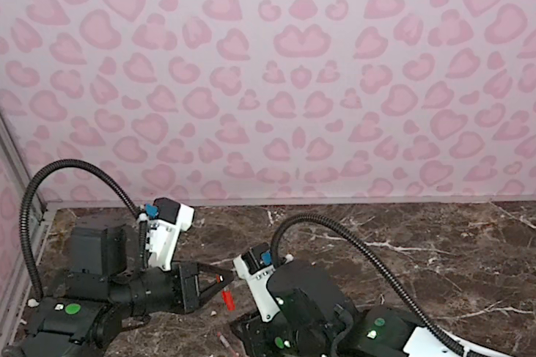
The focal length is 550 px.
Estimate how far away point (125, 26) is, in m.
0.956
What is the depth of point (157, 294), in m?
0.672
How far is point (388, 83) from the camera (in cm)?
104.6
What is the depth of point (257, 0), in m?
0.931
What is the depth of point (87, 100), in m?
1.068
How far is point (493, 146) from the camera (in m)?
1.161
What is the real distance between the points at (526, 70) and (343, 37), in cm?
35.3
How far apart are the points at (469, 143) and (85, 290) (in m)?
0.869
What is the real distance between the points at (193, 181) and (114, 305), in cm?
65.8
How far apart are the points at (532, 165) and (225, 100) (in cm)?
68.3
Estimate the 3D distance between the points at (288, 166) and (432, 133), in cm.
30.7
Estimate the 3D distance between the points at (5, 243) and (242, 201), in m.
0.512
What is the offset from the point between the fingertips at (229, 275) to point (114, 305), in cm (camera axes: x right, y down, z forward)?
-11.6, 2.6, -15.6
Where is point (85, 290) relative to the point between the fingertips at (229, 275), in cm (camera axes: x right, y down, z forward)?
-14.9, 1.0, -15.2
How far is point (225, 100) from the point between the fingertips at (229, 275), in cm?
45.1
